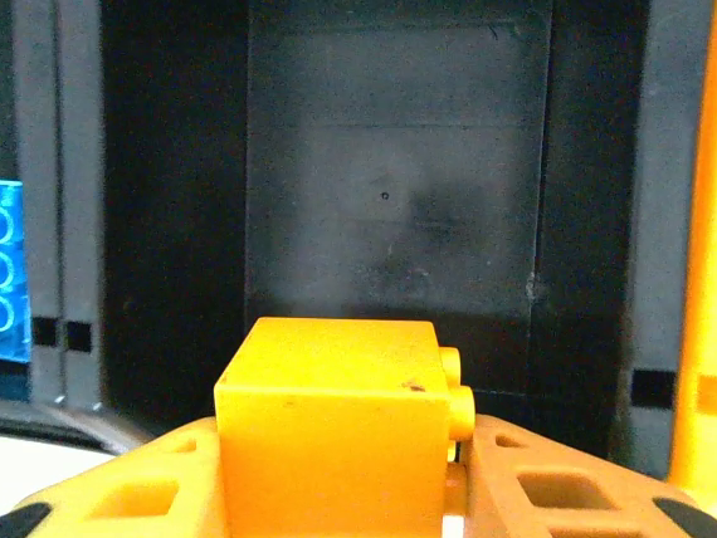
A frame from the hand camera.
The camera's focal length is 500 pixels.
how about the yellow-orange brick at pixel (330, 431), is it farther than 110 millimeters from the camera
No
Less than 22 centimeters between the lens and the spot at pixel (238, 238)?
Yes
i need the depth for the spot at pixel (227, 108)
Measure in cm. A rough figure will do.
15 centimeters
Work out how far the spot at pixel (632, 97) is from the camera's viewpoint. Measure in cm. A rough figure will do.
9 centimeters
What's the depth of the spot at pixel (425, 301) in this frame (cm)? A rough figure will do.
17 centimeters
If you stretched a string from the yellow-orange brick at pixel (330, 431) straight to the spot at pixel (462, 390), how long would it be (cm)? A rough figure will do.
2 centimeters
